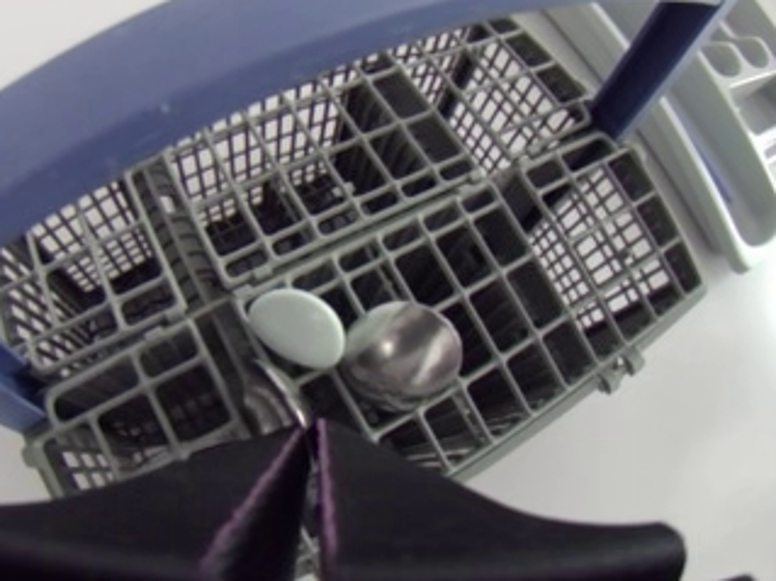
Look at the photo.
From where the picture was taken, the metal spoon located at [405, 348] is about 128 millimetres away.
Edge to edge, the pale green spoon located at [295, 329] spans 17 millimetres.
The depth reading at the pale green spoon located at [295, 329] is 126 millimetres.
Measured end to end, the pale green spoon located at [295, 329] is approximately 24 millimetres.
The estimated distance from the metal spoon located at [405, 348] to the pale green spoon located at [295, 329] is 26 millimetres.
